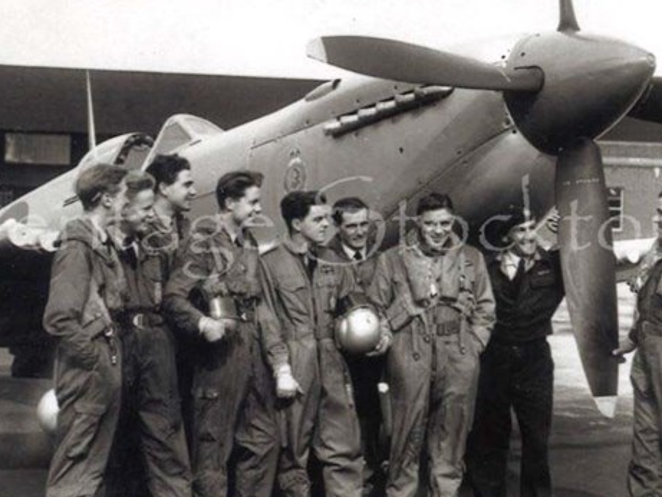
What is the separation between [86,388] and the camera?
4.10m

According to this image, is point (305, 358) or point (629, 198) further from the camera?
point (629, 198)

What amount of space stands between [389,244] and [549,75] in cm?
147

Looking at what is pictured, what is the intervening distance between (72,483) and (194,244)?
1.27 meters

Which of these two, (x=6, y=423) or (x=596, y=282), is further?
(x=6, y=423)

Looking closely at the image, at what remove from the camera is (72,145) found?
36.3 meters

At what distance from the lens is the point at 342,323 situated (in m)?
4.69

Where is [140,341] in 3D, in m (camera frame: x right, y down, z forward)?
(-0.90, 0.43, 4.41)

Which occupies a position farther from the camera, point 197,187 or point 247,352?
point 197,187

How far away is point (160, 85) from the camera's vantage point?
39.2m

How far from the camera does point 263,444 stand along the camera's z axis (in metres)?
4.66

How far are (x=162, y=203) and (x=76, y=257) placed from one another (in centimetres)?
78

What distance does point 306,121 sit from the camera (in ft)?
21.0

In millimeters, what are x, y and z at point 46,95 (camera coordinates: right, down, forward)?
(-11480, -6176, 37857)

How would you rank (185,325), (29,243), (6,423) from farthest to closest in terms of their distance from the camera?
(6,423) > (29,243) > (185,325)

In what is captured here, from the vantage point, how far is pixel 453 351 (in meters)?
4.85

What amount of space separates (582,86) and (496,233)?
43.2 inches

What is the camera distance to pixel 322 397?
15.5ft

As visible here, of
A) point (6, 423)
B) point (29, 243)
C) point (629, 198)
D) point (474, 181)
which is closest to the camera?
point (474, 181)

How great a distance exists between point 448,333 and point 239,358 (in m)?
1.10

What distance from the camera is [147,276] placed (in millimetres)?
4535

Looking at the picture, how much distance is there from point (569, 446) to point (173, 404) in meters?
4.03

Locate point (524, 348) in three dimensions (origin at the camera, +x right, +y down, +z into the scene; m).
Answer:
(1.03, 0.53, 5.06)
